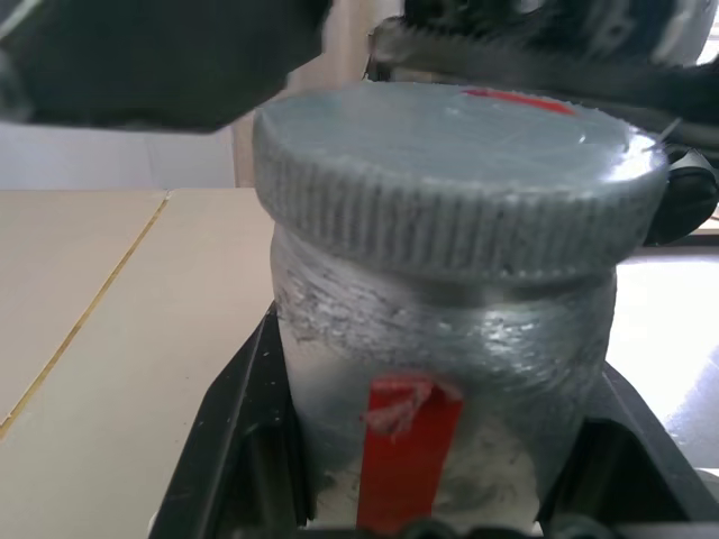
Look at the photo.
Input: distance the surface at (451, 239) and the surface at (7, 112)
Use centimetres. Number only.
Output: 4.8
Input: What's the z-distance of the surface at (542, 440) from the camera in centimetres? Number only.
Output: 5.9
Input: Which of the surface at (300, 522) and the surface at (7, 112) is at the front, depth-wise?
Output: surface at (7, 112)
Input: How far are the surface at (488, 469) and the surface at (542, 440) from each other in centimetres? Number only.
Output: 0.8
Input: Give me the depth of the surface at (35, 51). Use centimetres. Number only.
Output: 4.2
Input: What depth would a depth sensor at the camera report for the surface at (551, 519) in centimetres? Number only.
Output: 6.7
